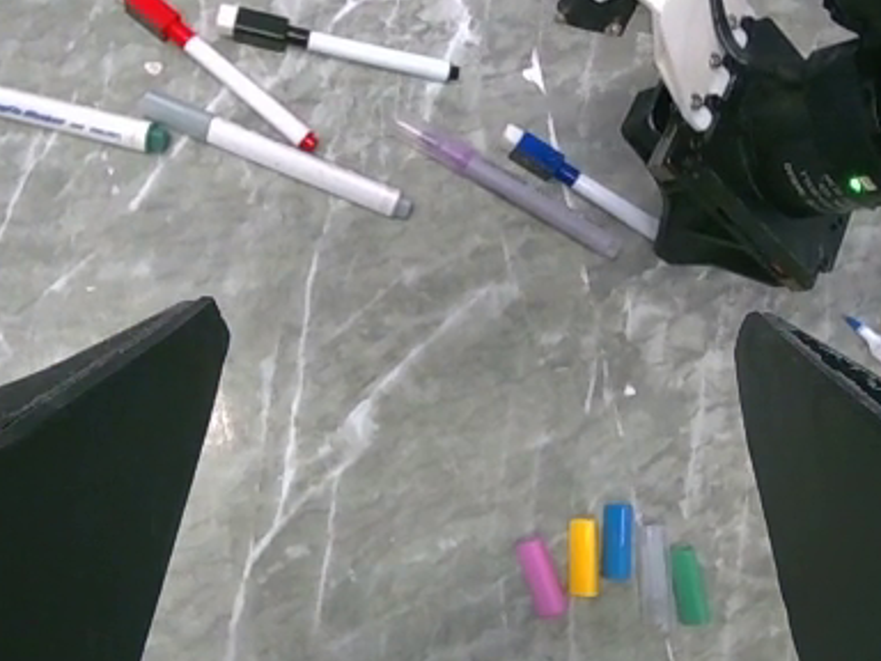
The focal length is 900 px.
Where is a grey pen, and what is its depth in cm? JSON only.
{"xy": [453, 152], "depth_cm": 41.2}
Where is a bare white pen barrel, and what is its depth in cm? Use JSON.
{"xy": [166, 111], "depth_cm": 38.4}
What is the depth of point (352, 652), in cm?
34.4
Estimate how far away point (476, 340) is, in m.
0.396
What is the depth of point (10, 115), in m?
0.369
